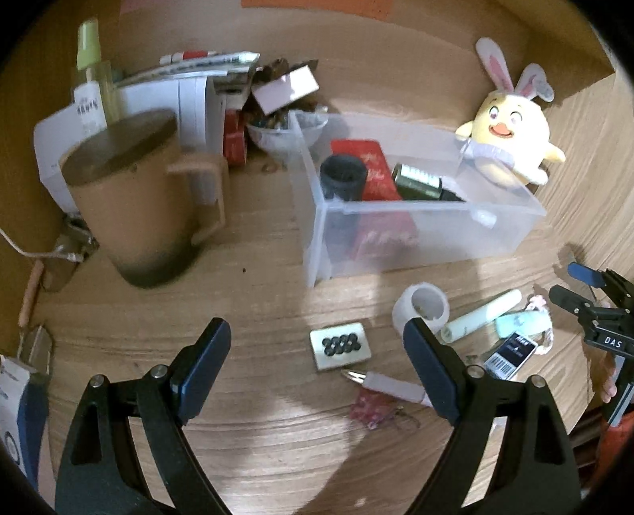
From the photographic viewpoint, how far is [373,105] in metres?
0.332

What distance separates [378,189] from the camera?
0.704 ft

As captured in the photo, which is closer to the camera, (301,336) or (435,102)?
(301,336)

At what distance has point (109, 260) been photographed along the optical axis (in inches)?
6.91

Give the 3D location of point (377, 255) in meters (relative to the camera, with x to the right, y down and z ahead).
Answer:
(0.044, -0.002, 0.175)

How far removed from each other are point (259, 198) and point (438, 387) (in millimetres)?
232

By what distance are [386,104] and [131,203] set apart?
1.252 feet

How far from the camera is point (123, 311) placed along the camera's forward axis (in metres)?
0.149

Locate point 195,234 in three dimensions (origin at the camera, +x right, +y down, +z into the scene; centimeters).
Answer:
(-9.3, -1.8, 17.2)

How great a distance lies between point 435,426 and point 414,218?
141 millimetres

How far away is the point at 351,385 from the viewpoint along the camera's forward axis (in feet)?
0.459

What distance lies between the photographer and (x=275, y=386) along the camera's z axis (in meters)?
0.135

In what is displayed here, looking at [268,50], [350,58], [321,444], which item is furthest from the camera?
[350,58]

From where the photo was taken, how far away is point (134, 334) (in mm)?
140

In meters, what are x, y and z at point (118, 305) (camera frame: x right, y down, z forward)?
(-0.164, 0.040, 0.151)

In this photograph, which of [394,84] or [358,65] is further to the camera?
[394,84]

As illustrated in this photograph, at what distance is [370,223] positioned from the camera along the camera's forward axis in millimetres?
142

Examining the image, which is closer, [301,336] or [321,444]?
[321,444]

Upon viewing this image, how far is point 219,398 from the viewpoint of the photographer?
0.125 meters

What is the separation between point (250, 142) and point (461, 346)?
32.2 centimetres

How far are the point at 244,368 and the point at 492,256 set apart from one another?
268mm

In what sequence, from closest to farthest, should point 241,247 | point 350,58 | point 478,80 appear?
point 241,247 < point 350,58 < point 478,80

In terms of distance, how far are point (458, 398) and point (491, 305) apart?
15.5cm
